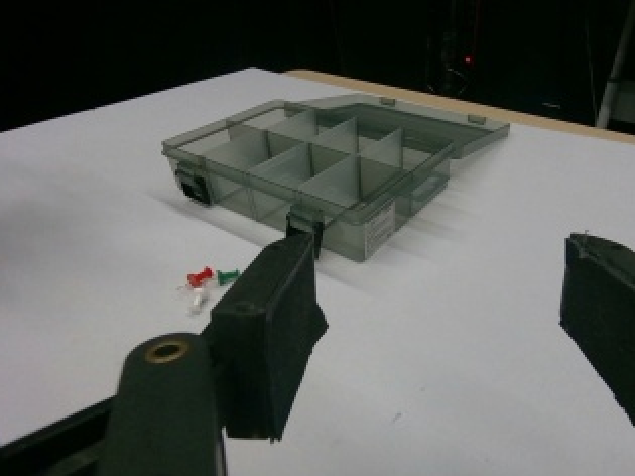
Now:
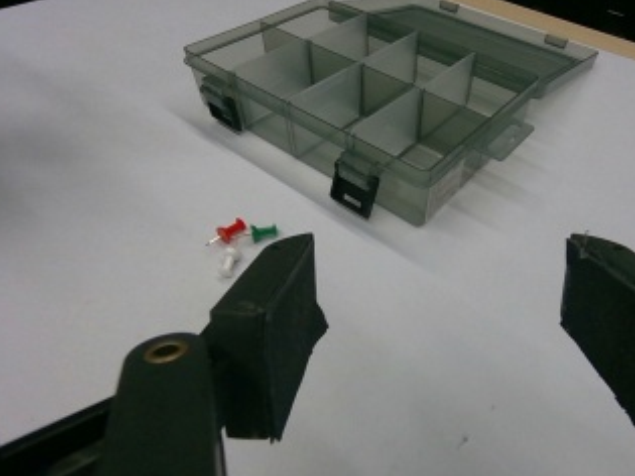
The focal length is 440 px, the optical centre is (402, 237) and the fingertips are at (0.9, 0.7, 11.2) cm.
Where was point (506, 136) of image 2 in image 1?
[427, 184]
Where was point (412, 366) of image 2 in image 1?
[354, 365]
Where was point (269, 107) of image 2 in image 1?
[232, 180]
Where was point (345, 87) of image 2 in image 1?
[297, 162]
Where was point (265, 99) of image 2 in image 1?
[229, 174]
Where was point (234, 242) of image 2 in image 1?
[203, 286]
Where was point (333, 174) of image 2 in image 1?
[286, 226]
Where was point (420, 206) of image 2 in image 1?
[360, 246]
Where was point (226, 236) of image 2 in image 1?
[195, 282]
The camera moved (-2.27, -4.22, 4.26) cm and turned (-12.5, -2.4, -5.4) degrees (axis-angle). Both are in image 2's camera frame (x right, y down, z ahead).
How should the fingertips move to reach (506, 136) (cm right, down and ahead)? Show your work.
Same point in image 1: (427, 184)
Lens distortion: small
With the camera's turn undone = (427, 184) rotated by (12.5, 2.4, 5.4) degrees = (457, 86)
Disparity in y = 86 − 136 = -50 px
Pixels from centre = 86 − 237 = -151 px
Depth = (focal length × move down − pixels from centre × move ahead) ÷ disparity = (440 × (-4.22) − (-151) × 4.26) ÷ (-50) = (-1856.8 − (-643.26)) ÷ (-50) = -1213.54 ÷ (-50) = 24.3 cm
Right of the camera = (x − centre x) × depth ÷ focal length = (506 − 402) × 24.3 ÷ 440 = 5.7 cm
Down from the camera = (y − centre y) × depth ÷ focal length = (136 − 237) × 24.3 ÷ 440 = -5.6 cm
Offset = (right, down, depth) − fingertips = (5.7, -5.6, 24.3) − (0.9, 0.7, 11.2) = (4.8, -6.3, 13.1) cm
Between the fingers? no
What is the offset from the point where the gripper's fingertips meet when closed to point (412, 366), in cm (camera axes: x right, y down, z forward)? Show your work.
Same point in image 1: (354, 365)
Lens distortion: small
With the camera's turn undone = (354, 365) rotated by (12.5, 2.4, 5.4) degrees = (367, 261)
Disparity in y = 261 − 366 = -105 px
Pixels from centre = 261 − 237 = 24 px
Depth = (focal length × move down − pixels from centre × move ahead) ÷ disparity = (440 × (-4.22) − 24 × 4.26) ÷ (-105) = (-1856.8 − 102.24) ÷ (-105) = -1959.04 ÷ (-105) = 18.7 cm
Right of the camera = (x − centre x) × depth ÷ focal length = (412 − 402) × 18.7 ÷ 440 = 0.4 cm
Down from the camera = (y − centre y) × depth ÷ focal length = (366 − 237) × 18.7 ÷ 440 = 5.5 cm
Offset = (right, down, depth) − fingertips = (0.4, 5.5, 18.7) − (0.9, 0.7, 11.2) = (-0.5, 4.8, 7.5) cm
Between the fingers? no
